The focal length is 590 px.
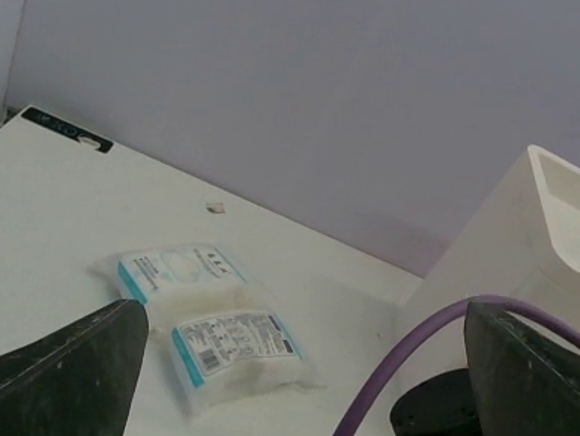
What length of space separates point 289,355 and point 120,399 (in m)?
0.447

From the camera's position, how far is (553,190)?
25.16 inches

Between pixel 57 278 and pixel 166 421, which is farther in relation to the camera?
pixel 57 278

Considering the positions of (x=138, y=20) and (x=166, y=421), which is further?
(x=138, y=20)

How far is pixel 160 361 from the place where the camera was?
0.539 m

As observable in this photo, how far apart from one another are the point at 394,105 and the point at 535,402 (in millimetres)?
678

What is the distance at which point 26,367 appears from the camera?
0.099m

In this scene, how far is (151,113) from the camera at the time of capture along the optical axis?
0.777 meters

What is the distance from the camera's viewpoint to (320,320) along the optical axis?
0.690 m

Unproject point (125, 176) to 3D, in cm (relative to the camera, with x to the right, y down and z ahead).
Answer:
(-20.3, -5.1, 74.9)

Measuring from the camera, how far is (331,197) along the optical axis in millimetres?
820

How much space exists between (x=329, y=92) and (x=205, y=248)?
0.843ft

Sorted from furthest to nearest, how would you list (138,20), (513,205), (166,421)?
(138,20) > (513,205) > (166,421)

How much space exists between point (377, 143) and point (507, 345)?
0.676 m

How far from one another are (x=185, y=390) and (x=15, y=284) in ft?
0.604

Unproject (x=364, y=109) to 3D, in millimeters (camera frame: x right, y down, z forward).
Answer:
(95, -137, 750)

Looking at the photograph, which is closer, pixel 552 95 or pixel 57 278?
pixel 57 278

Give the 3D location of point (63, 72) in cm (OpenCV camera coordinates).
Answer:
(-28.0, -17.9, 75.7)

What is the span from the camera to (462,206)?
31.97 inches

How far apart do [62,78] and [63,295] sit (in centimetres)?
32.7

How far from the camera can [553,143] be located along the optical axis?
29.70 inches

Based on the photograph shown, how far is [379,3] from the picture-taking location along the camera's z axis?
2.245ft

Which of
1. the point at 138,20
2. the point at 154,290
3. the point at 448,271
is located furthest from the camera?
the point at 138,20
